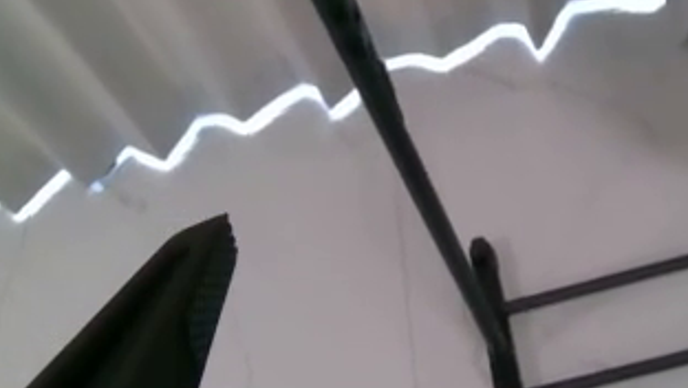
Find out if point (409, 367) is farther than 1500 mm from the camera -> No.
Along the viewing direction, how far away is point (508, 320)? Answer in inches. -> It's about 39.4 in away.
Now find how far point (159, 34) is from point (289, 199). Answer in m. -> 0.394 m
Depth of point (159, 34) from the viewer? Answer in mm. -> Close to 1414 mm.
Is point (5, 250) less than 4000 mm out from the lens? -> Yes.
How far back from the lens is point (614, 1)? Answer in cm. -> Estimated at 134.2 cm.
